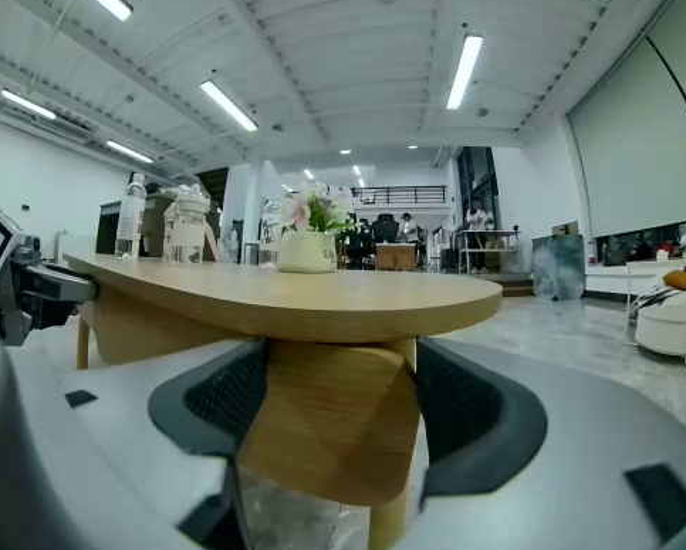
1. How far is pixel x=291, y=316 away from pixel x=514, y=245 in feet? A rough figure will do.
16 feet
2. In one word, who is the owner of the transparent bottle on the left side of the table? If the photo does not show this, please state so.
Unknown
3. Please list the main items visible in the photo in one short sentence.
The photo shows clear bottles, a jar-like clear container, a pale pot of flowers, a wooden table, ceiling lights, people in the background and parts of a gripper.
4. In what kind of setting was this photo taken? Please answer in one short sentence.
The photo was taken indoors, in a spacious room with a high white ceiling and long ceiling lights.
